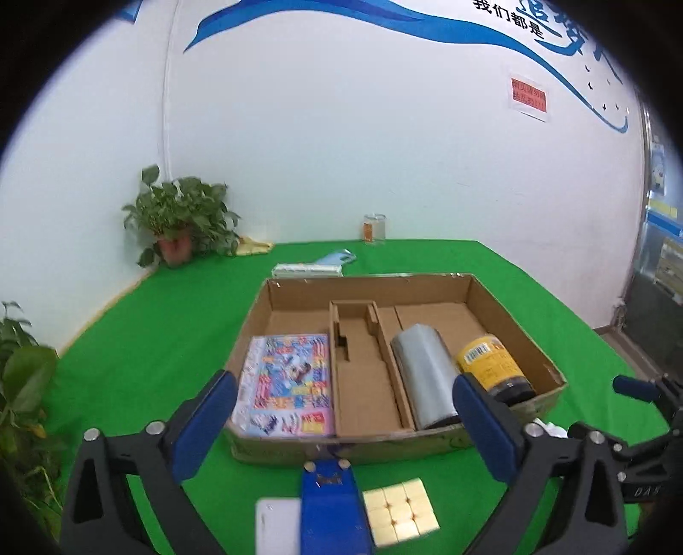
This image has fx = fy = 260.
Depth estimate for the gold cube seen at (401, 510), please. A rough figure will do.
17 cm
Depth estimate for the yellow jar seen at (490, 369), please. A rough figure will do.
28 cm
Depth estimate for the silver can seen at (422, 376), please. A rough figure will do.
29 cm
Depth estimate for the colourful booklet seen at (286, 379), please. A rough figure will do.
32 cm
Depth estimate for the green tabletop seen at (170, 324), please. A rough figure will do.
52 cm
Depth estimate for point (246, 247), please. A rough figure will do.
101 cm
